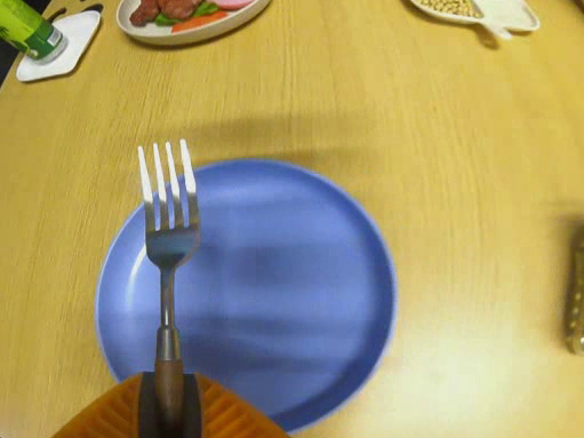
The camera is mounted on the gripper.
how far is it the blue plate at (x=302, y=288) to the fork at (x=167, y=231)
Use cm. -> 11.3 centimetres
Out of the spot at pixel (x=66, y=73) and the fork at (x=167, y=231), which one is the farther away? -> The spot at pixel (x=66, y=73)
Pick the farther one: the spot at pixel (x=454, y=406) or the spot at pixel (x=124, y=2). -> The spot at pixel (x=124, y=2)
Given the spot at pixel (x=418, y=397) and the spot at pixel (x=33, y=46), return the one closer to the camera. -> The spot at pixel (x=418, y=397)
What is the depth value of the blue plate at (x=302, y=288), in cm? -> 24.7 centimetres
